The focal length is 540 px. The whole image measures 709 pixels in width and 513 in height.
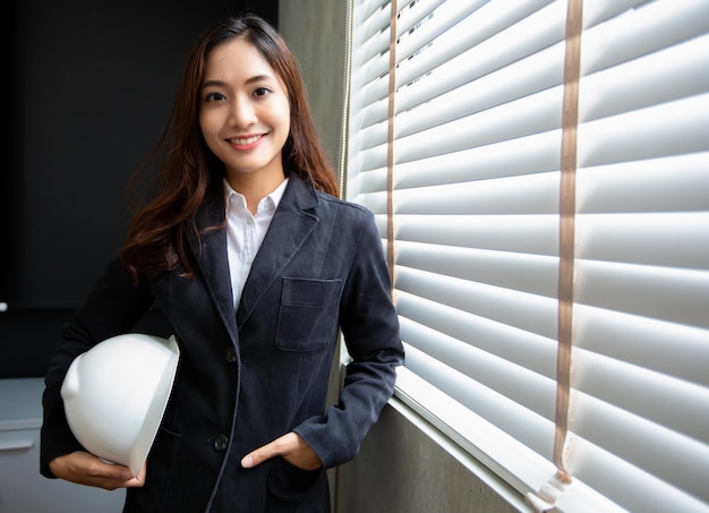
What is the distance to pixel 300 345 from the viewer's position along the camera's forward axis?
101 centimetres

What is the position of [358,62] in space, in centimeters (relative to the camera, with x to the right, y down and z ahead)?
(1, -51, 144)

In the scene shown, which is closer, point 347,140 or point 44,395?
point 44,395

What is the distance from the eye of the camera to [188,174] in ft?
3.62

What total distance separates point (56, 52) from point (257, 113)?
4.94 feet

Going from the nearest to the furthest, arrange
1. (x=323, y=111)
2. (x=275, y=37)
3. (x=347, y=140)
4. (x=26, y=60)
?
(x=275, y=37)
(x=347, y=140)
(x=323, y=111)
(x=26, y=60)

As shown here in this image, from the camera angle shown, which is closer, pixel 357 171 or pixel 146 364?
pixel 146 364

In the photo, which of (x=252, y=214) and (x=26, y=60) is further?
(x=26, y=60)

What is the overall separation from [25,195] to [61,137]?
0.26 m

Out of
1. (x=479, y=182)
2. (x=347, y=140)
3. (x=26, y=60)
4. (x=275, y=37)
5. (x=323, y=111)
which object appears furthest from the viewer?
(x=26, y=60)

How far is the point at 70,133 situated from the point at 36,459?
1191 millimetres

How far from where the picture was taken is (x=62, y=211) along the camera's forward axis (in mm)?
2117

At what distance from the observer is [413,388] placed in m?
1.09

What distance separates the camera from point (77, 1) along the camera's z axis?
208 cm

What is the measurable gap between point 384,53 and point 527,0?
0.61 metres

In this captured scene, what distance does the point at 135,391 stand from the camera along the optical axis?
2.91 feet

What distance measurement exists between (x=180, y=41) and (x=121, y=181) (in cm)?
62

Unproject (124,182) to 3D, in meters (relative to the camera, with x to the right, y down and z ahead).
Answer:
(-0.93, -0.30, 2.20)

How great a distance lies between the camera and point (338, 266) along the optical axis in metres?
1.04

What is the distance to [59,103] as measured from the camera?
2.09 meters

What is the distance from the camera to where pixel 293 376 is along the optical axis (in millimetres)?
1008

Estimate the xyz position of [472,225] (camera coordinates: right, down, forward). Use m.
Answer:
(0.20, -0.05, 0.90)

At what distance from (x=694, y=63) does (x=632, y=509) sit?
0.45 m
